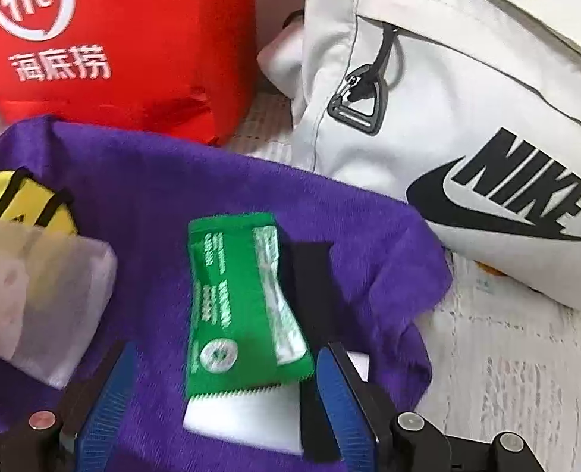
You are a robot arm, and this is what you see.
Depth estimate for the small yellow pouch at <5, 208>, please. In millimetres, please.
It's about 201 mm away.
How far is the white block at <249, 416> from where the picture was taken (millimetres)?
147 mm or so.
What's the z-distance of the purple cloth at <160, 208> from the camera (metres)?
Around 0.237 m.
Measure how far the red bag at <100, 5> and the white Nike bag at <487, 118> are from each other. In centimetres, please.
Roughly 22.2 cm in a straight line.
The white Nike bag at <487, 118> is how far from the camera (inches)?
It's 6.7 in away.
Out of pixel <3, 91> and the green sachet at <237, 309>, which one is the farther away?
Pixel <3, 91> lies farther out.
